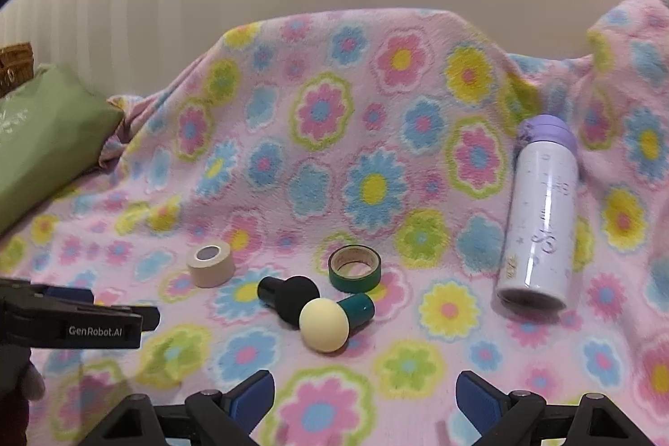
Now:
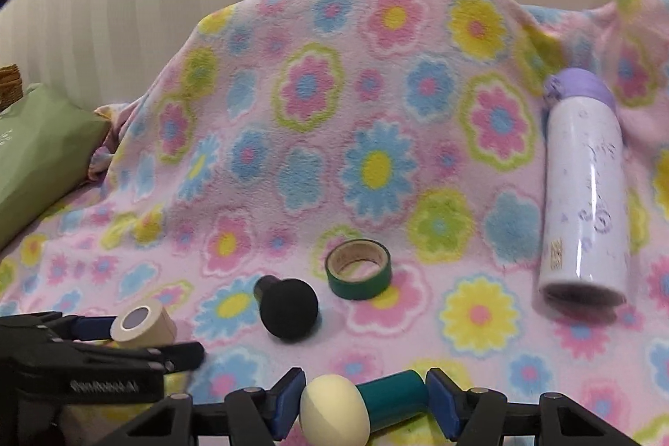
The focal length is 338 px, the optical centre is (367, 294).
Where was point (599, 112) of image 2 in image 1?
[560, 155]
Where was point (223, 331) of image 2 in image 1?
[241, 312]
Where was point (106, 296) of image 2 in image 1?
[122, 277]
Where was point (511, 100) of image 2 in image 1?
[489, 139]
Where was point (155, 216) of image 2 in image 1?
[171, 208]
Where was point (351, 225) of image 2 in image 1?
[349, 232]
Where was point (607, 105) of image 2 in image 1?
[568, 149]
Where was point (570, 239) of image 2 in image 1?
[523, 256]
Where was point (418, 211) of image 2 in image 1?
[405, 225]
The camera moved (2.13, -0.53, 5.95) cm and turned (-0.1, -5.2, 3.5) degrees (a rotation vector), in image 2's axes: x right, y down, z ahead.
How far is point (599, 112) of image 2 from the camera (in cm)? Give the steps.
Match in image 1: (560, 155)
Lens distortion: too large to triangulate
Depth ≈ 17.4 cm
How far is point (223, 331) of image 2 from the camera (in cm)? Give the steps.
Match in image 1: (241, 312)
Lens distortion: too large to triangulate
Depth ≈ 22.2 cm
